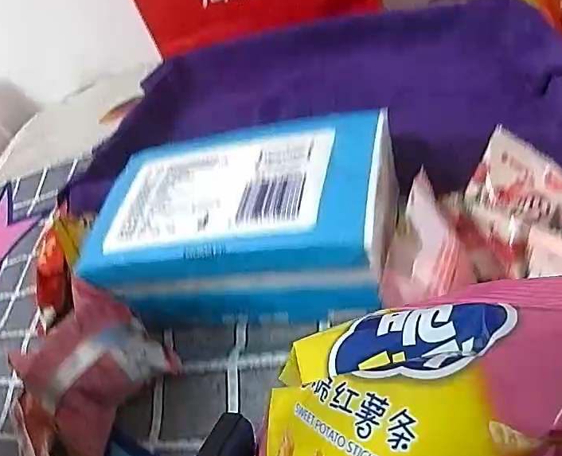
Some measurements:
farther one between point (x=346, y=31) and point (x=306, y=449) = point (x=346, y=31)
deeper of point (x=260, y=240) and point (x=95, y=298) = point (x=95, y=298)
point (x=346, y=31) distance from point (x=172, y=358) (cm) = 31.2
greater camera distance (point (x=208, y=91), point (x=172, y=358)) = point (x=208, y=91)
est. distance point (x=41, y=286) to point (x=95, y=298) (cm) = 7.9
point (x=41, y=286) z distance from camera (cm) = 28.3
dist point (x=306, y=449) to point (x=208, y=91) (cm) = 39.9
